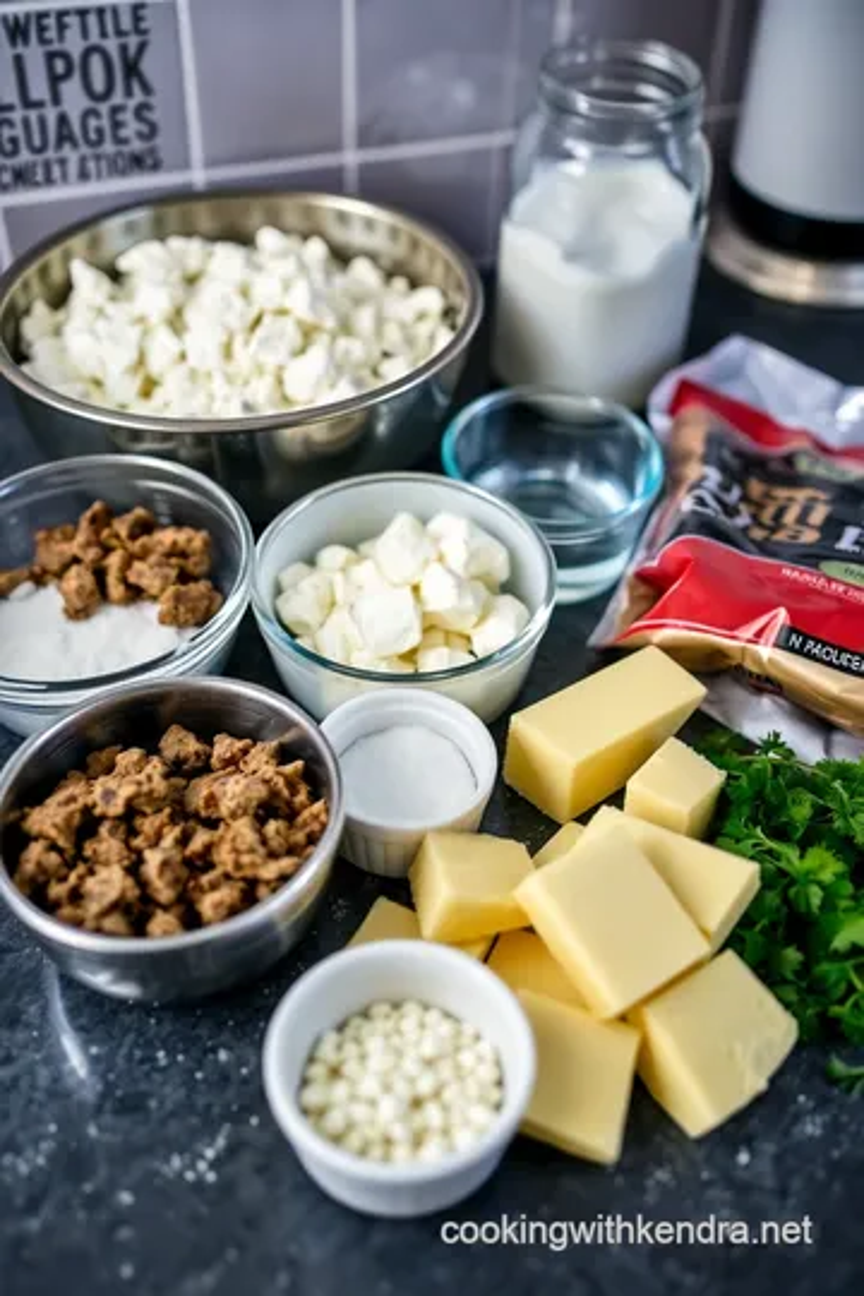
Which is nearer in depth, the glass bowl of marshmallow located at <404, 594> or the small blue glass bowl located at <562, 474>?
Answer: the glass bowl of marshmallow
From this vantage point, how far off is the surface at <195, 466>?
Answer: approximately 82.7cm
Find the depth of the block of butter located at <596, 733>.
Answer: approximately 76.4cm
